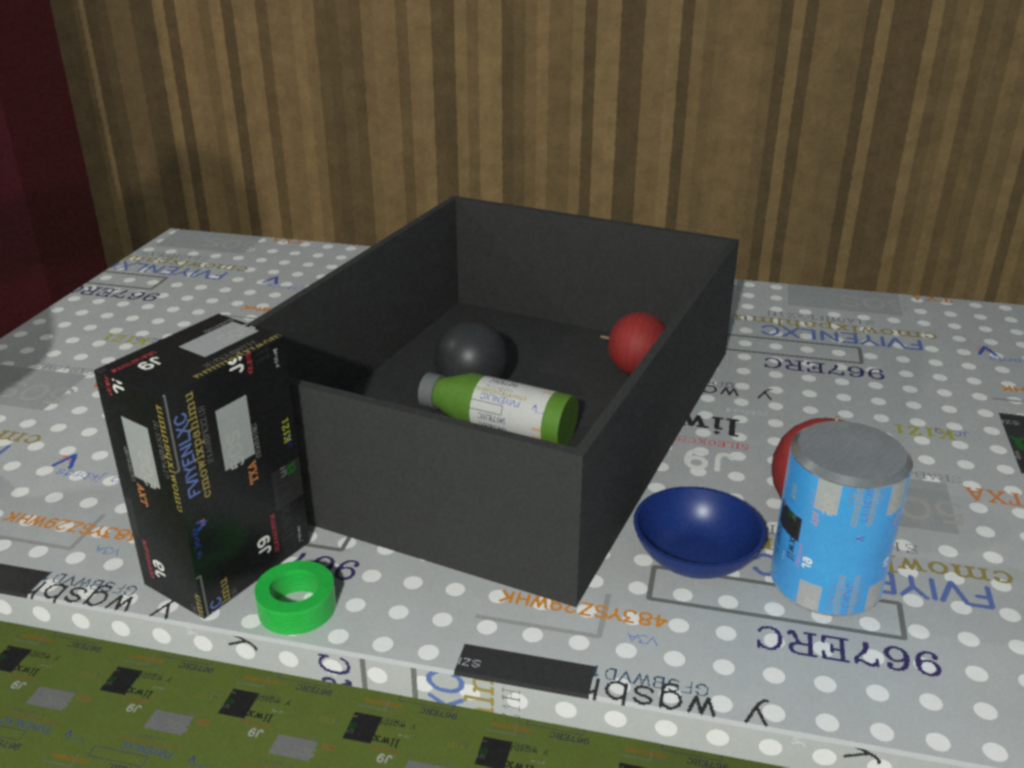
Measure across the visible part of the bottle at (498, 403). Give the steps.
Physical span ≈ 13.8 cm
Opposite edges: (420, 384), (576, 422)
Span in pixels = sqrt((576 - 420)^2 + (422 - 384)^2) = 161 px
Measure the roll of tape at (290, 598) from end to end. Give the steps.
Physical span ≈ 4.9 cm
Opposite edges: (256, 604), (334, 591)
Span in pixels = sqrt((334 - 256)^2 + (604 - 591)^2) = 79 px
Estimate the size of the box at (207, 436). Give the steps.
Physical span ≈ 17.9 cm
Opposite edges: (182, 330), (244, 589)
Span in pixels = sqrt((244 - 182)^2 + (589 - 330)^2) = 266 px
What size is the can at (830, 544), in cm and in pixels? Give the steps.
Physical span ≈ 12.6 cm
Opposite edges: (814, 612), (859, 423)
Span in pixels = sqrt((859 - 814)^2 + (612 - 423)^2) = 194 px
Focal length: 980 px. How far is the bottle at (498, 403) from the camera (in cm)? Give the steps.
Depth = focal length * physical span / span in pixels = 980 * 13.8 / 161 = 84.0 cm
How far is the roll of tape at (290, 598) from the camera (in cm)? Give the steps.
Depth = focal length * physical span / span in pixels = 980 * 4.9 / 79 = 60.8 cm
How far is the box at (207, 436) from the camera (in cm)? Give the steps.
Depth = focal length * physical span / span in pixels = 980 * 17.9 / 266 = 65.9 cm
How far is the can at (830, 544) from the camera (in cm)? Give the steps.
Depth = focal length * physical span / span in pixels = 980 * 12.6 / 194 = 63.6 cm
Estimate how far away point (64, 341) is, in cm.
99.2
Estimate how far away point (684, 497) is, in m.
0.720
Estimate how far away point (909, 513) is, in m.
0.742
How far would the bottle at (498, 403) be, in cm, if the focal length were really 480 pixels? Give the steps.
Depth = focal length * physical span / span in pixels = 480 * 13.8 / 161 = 41.1 cm
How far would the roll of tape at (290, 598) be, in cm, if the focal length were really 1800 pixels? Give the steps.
Depth = focal length * physical span / span in pixels = 1800 * 4.9 / 79 = 111.6 cm
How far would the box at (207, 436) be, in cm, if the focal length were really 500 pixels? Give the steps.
Depth = focal length * physical span / span in pixels = 500 * 17.9 / 266 = 33.6 cm
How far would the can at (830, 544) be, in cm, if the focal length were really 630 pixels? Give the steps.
Depth = focal length * physical span / span in pixels = 630 * 12.6 / 194 = 40.9 cm
